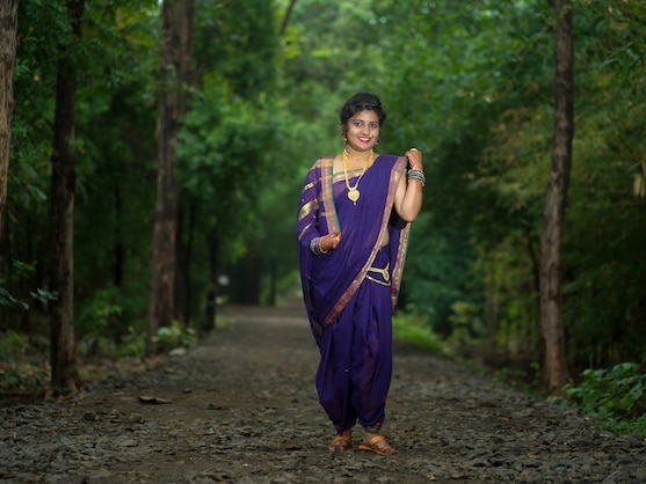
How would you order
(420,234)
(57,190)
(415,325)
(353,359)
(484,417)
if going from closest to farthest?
(353,359) → (484,417) → (57,190) → (420,234) → (415,325)

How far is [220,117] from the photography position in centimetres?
2311

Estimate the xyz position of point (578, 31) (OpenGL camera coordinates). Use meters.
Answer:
(3.26, 2.69, -12.61)

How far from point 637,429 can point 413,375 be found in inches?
269

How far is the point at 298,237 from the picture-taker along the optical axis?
273 inches

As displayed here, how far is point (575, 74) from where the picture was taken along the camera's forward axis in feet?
45.6

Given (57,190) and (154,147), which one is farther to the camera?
(154,147)

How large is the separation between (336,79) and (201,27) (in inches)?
600

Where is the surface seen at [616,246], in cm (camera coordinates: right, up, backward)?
(391, -5, -1314)

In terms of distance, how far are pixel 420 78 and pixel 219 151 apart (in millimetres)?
5424

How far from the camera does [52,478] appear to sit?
18.7 feet

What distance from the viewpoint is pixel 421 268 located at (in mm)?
29248

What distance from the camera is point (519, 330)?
22603mm

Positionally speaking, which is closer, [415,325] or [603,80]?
[603,80]

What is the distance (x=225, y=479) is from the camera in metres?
5.85

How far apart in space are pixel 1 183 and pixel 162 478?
3.24m

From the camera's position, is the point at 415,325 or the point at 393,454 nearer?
the point at 393,454

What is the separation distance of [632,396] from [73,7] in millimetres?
7036

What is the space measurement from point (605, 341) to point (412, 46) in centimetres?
893

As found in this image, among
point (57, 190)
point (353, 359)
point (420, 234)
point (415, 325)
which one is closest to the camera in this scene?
point (353, 359)

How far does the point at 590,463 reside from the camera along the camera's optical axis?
636 centimetres

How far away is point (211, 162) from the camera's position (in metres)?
22.5

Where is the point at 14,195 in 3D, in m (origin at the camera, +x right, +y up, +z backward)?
(-3.25, 0.50, -10.49)
